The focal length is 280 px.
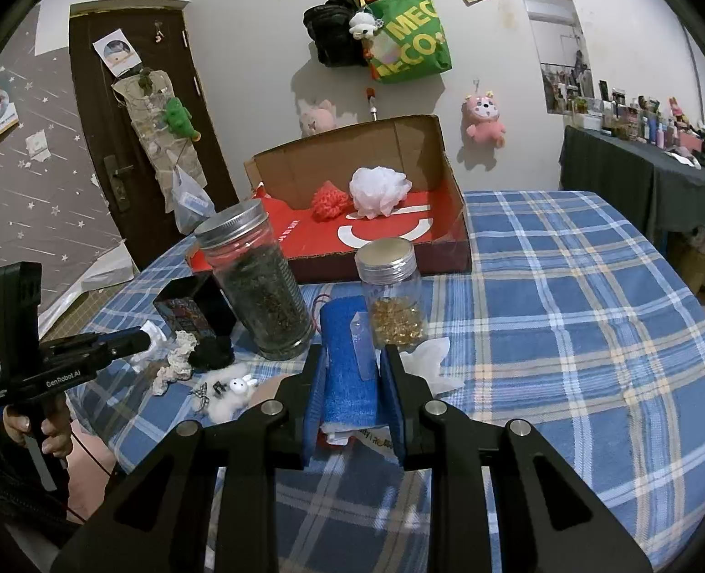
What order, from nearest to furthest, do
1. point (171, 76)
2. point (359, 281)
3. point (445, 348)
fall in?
point (445, 348) → point (359, 281) → point (171, 76)

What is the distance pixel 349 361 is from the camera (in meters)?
0.117

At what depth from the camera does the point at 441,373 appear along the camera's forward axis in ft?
0.609

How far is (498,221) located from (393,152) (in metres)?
0.222

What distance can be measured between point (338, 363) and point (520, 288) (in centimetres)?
20.0

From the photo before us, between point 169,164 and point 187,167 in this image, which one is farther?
point 187,167

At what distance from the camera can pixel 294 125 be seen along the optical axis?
4.123ft

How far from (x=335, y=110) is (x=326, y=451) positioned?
1384 millimetres

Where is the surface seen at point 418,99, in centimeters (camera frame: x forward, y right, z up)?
(103.9, 29.8, 83.7)

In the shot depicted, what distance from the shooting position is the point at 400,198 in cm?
41.6

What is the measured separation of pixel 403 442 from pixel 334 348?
6.3 centimetres

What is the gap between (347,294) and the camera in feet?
0.934

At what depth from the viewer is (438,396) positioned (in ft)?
0.562

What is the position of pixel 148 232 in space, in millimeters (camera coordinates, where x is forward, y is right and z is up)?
(1014, -924, 241)

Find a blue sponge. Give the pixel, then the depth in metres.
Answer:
[347, 355], 0.120 metres

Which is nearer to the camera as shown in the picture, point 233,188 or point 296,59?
point 296,59

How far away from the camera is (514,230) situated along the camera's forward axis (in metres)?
0.310

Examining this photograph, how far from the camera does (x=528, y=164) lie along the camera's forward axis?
3.459ft
